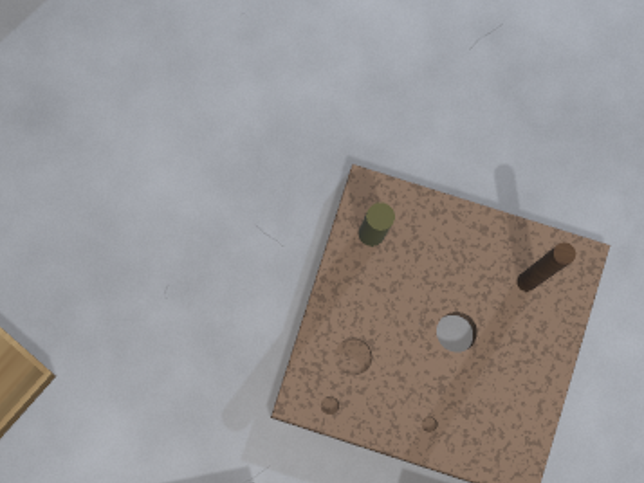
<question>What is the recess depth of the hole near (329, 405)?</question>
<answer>4 mm.</answer>
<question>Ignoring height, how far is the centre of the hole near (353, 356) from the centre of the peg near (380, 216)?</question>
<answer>50 mm.</answer>
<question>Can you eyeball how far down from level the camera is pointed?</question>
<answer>77°.</answer>
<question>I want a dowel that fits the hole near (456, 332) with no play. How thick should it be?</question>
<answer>16 mm.</answer>
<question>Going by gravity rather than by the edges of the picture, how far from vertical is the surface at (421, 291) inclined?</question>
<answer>90°.</answer>
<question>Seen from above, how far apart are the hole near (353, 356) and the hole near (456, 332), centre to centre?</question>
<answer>42 mm.</answer>
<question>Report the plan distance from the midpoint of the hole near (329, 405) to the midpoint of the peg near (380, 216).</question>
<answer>71 mm.</answer>
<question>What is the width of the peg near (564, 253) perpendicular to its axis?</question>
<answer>8 mm.</answer>
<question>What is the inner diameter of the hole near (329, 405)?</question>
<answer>7 mm.</answer>
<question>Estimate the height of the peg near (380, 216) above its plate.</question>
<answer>28 mm.</answer>
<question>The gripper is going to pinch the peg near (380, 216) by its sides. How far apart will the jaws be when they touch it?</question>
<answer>11 mm.</answer>
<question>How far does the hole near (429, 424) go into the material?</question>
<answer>3 mm.</answer>
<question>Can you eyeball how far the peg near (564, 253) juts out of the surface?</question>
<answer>54 mm.</answer>
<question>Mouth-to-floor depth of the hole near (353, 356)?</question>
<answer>3 mm.</answer>
